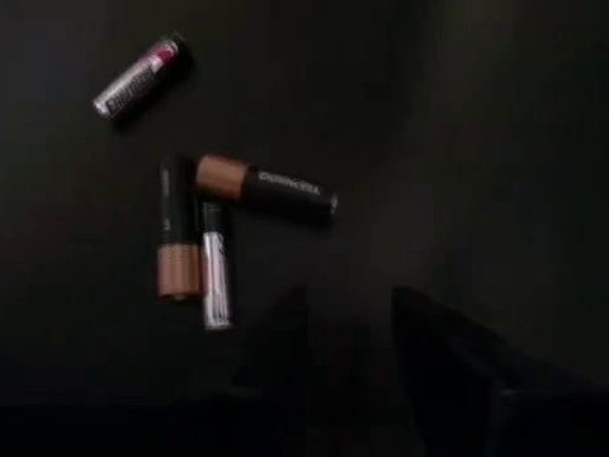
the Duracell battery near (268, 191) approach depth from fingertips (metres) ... 0.041
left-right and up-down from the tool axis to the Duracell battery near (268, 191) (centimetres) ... left: 2.6, up: 2.0
